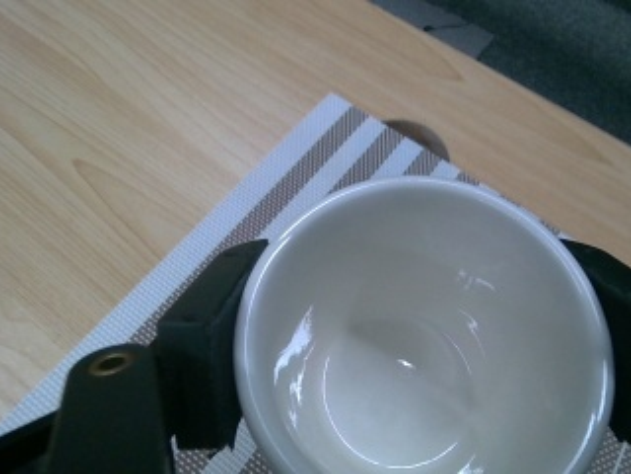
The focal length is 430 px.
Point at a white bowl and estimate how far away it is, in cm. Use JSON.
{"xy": [424, 350], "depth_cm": 9.4}
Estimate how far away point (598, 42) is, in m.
1.182
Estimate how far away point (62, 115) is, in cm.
21.4
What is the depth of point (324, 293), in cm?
9.0
